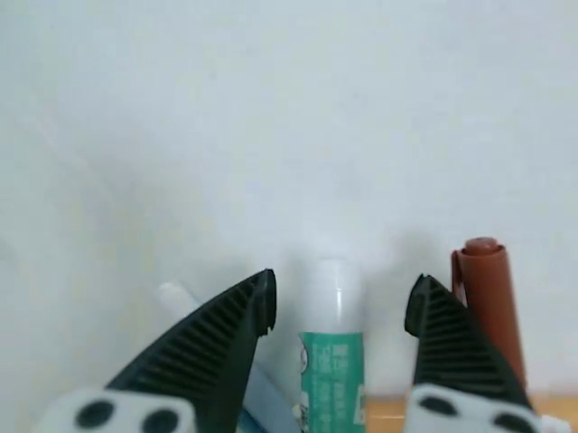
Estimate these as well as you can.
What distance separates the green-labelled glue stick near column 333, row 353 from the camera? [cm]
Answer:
13.4 centimeters.
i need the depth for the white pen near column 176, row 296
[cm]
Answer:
16.3 centimeters.
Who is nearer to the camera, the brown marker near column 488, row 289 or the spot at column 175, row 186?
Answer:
The brown marker near column 488, row 289.
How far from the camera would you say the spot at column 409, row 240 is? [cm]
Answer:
14.4 centimeters.
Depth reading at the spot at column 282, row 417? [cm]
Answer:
15.2 centimeters.
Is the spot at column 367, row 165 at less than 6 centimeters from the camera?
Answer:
No.
